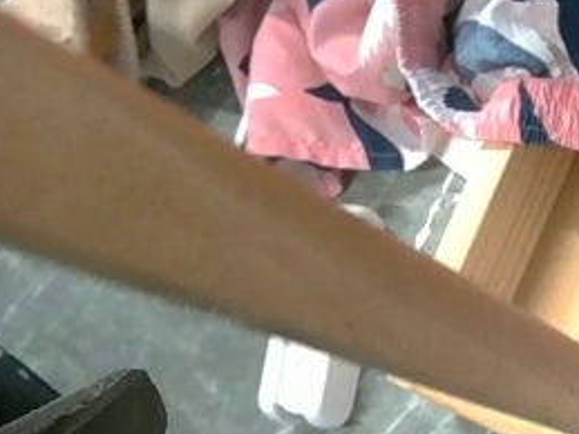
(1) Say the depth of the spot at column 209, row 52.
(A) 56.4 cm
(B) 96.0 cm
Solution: (A)
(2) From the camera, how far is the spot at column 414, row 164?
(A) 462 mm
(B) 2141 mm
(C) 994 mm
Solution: (A)
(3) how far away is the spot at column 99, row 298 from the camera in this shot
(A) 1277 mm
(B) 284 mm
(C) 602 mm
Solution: (C)
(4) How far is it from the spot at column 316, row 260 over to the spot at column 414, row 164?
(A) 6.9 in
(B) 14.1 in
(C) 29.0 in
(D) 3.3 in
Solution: (B)
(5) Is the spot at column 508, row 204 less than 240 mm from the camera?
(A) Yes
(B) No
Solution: (B)
